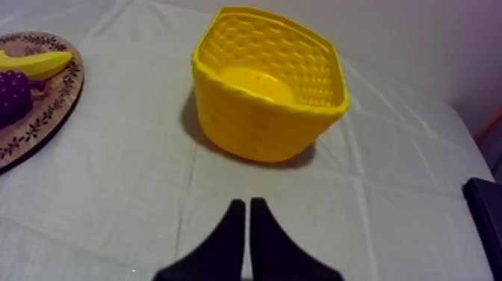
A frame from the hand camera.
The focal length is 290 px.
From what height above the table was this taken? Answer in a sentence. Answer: It's 26 cm up.
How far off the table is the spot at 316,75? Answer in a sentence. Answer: It's 6 cm up.
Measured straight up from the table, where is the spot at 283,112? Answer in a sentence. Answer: It's 9 cm up.
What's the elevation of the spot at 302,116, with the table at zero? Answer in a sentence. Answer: It's 9 cm up.
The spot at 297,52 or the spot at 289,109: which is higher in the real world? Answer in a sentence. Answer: The spot at 289,109 is higher.
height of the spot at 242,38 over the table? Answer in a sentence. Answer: Its height is 6 cm.
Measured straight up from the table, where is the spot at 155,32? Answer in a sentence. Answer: Its height is 0 cm.
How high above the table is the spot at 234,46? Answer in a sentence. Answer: It's 4 cm up.
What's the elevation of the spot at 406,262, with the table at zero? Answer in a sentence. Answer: It's 0 cm up.
